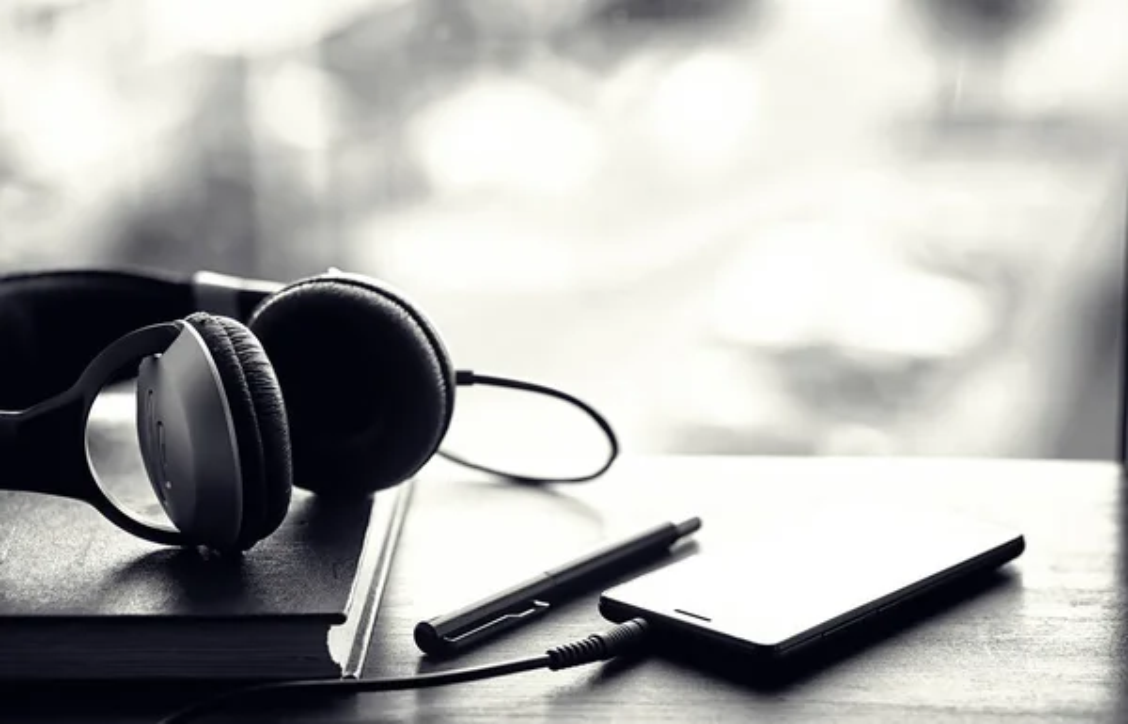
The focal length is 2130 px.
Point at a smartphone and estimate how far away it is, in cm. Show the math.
Position in the image: (811, 578)
Opposite edges: (604, 615), (1021, 536)
Size in the image = √((1021 − 604)² + (615 − 536)²) = 424 px
Actual size ≈ 13.5 cm
Depth = focal length × actual size ÷ size in the image = 2130 × 13.5 ÷ 424 = 67.8 cm
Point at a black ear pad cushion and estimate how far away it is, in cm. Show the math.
Position in the image: (252, 424)
Opposite edges: (230, 320), (273, 531)
Size in the image = √((273 − 230)² + (531 − 320)²) = 215 px
Actual size ≈ 6.4 cm
Depth = focal length × actual size ÷ size in the image = 2130 × 6.4 ÷ 215 = 63.4 cm
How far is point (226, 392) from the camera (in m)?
0.631
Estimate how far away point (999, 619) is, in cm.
67.6
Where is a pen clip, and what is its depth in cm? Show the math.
Position in the image: (499, 623)
Opposite edges: (446, 642), (548, 604)
Size in the image = √((548 − 446)² + (642 − 604)²) = 109 px
Actual size ≈ 3.4 cm
Depth = focal length × actual size ÷ size in the image = 2130 × 3.4 ÷ 109 = 66.4 cm
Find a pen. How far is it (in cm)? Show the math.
Position in the image: (544, 589)
Opposite edges: (420, 645), (698, 521)
Size in the image = √((698 − 420)² + (645 − 521)²) = 304 px
Actual size ≈ 9.7 cm
Depth = focal length × actual size ÷ size in the image = 2130 × 9.7 ÷ 304 = 68.0 cm
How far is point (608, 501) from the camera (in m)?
0.812
